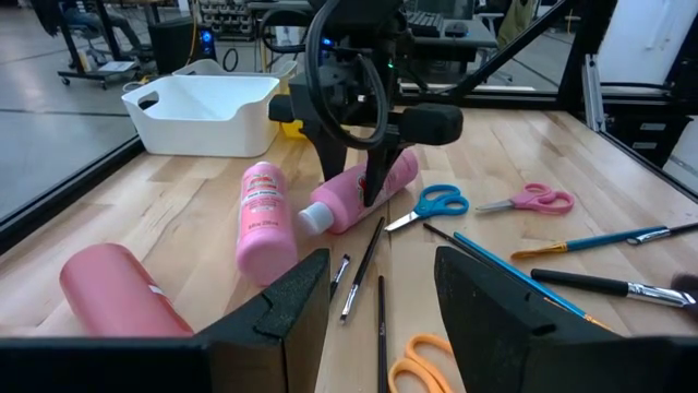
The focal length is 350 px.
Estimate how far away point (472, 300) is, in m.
0.080
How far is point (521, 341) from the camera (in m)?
0.061
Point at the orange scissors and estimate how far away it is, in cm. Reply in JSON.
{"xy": [412, 364], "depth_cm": 23.4}
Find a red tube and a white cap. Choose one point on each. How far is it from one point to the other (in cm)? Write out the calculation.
Red tube: pixel (120, 304), depth ≈ 21.3 cm
White cap: pixel (316, 216), depth ≈ 32.9 cm
Difference in the image plane ≈ 11.8 cm
Depth difference = 32.9 - 21.3 = 11.6 cm
Total distance = √(difference in the image plane² + depth difference²) = √(11.8² + 11.6²) = 16.5 cm
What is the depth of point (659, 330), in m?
0.265
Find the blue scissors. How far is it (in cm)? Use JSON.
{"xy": [437, 206], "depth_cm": 39.3}
